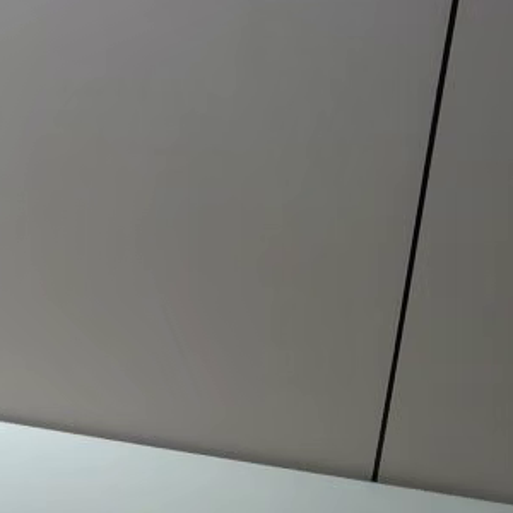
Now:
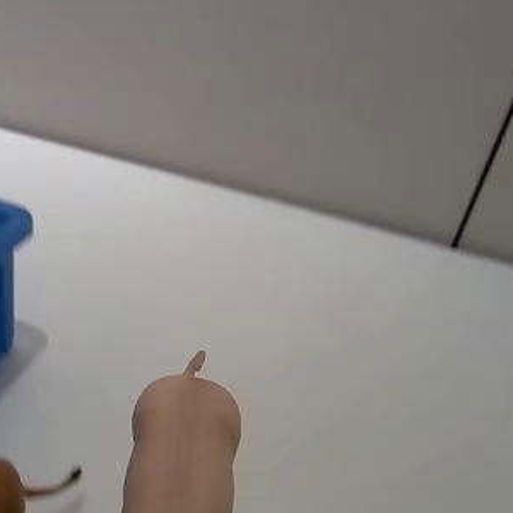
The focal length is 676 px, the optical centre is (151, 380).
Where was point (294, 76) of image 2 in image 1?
[217, 360]
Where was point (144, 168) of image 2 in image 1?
[102, 440]
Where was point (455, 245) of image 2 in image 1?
[375, 479]
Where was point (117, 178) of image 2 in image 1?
[80, 454]
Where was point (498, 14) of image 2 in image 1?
[365, 307]
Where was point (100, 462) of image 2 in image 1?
out of view
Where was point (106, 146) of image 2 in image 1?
[68, 423]
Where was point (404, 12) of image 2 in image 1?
[293, 310]
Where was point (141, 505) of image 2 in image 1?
out of view
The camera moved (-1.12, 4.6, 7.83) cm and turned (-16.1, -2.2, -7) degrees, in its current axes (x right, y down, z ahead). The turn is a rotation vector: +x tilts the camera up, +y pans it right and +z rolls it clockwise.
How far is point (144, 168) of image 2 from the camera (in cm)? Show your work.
Same point in image 1: (102, 440)
Lens distortion: small
Corrected for the turn = (102, 440) rotated by (16.1, 2.2, 7) degrees = (132, 244)
Parallax in y = 244 − 168 = 76 px
Pixels from centre = 244 − 380 = -136 px
Depth = (focal length × move down − pixels from centre × move ahead) / parallax = (676 × 4.6 − (-136) × 7.83) / 76 = (3109.6 − (-1064.88)) / 76 = 4174.48 / 76 = 54.9 cm
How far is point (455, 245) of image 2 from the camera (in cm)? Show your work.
Same point in image 1: (375, 479)
Lens distortion: small
Corrected for the turn = (375, 479) rotated by (16.1, 2.2, 7) degrees = (400, 317)
Parallax in y = 317 − 245 = 72 px
Pixels from centre = 317 − 380 = -63 px
Depth = (focal length × move down − pixels from centre × move ahead) / parallax = (676 × 4.6 − (-63) × 7.83) / 72 = (3109.6 − (-493.29)) / 72 = 3602.89 / 72 = 50.0 cm
